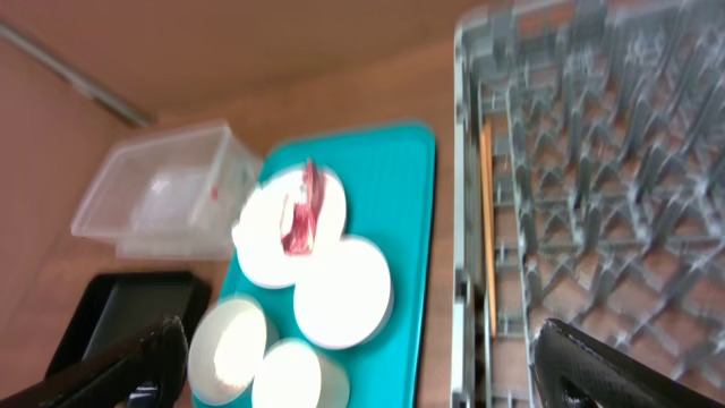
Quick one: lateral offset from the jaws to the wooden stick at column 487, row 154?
right 153 millimeters
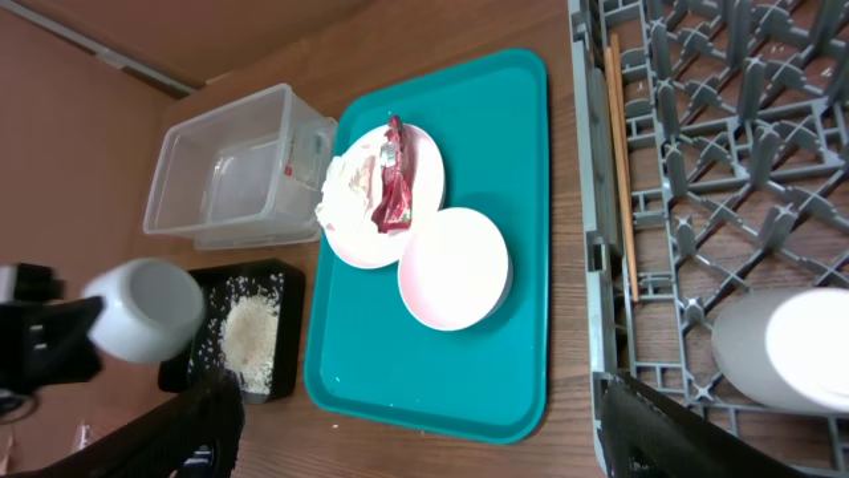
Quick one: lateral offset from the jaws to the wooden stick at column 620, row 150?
right 173 millimeters
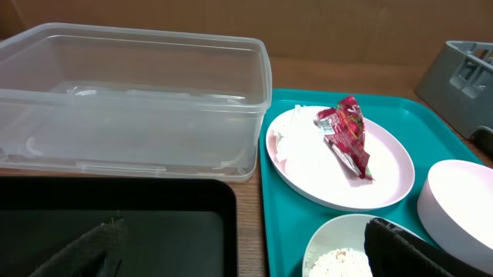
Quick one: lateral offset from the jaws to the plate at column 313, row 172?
right 83 millimeters
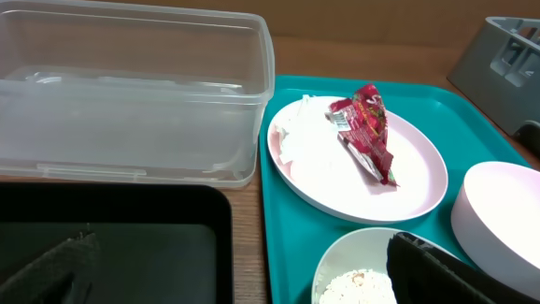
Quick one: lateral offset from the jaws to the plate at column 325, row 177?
right 82 millimeters
